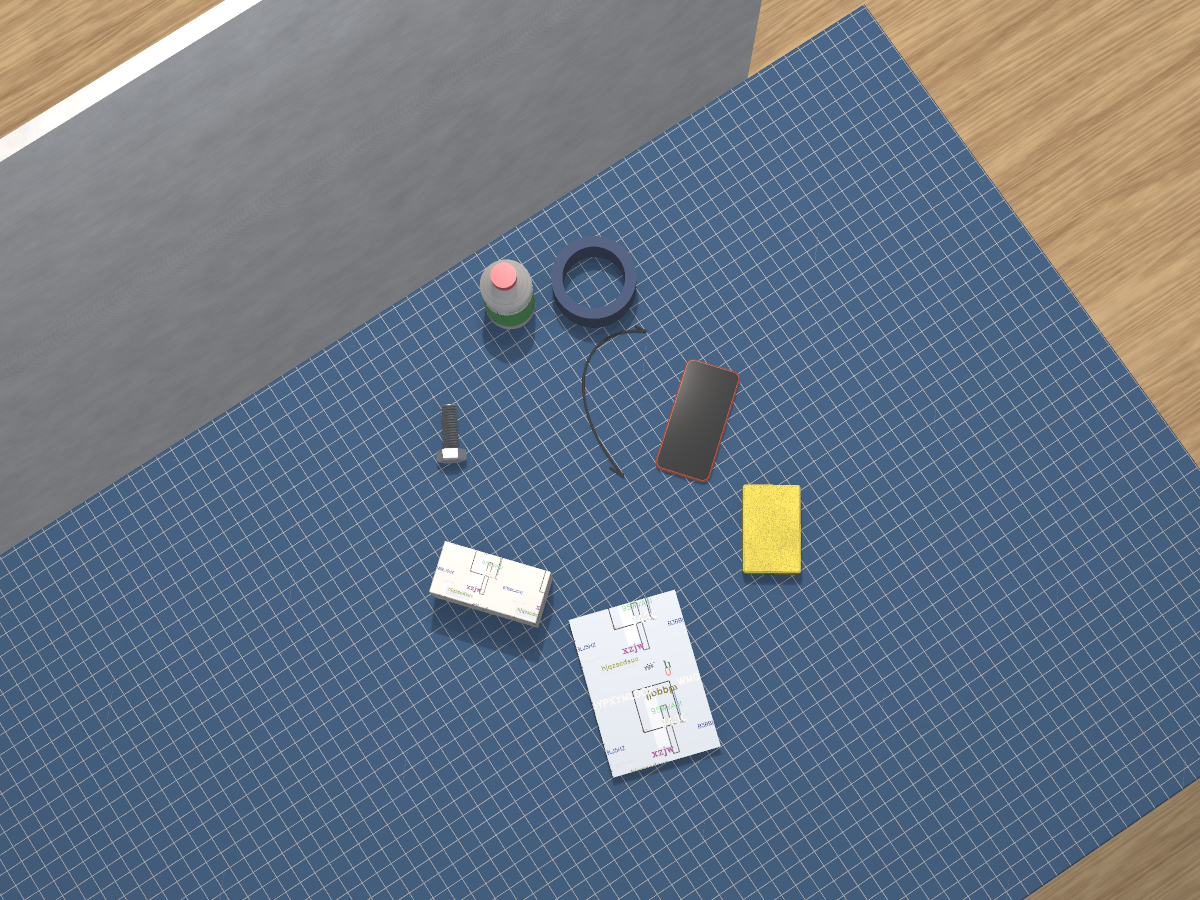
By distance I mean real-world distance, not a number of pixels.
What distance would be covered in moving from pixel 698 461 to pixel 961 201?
0.462 meters

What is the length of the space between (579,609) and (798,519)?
11.11 inches

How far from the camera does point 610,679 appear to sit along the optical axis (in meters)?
2.265

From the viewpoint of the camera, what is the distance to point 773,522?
7.494 ft

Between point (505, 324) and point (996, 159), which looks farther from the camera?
point (996, 159)

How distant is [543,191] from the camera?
9.945 feet

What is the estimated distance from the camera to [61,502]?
9.768ft

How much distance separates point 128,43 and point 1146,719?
2015 mm

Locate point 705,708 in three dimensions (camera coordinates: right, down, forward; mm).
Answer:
(124, 304, 2258)

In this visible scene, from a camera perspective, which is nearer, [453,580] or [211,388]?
[453,580]

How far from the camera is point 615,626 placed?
227.5cm

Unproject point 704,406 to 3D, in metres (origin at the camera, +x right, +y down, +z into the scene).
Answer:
(0.126, -0.053, 2.324)

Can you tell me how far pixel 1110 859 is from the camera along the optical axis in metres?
3.009

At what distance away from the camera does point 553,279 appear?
2312 millimetres

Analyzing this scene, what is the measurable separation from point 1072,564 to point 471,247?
1184 millimetres

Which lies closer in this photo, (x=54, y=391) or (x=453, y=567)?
(x=453, y=567)

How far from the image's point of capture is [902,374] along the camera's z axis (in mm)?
2337
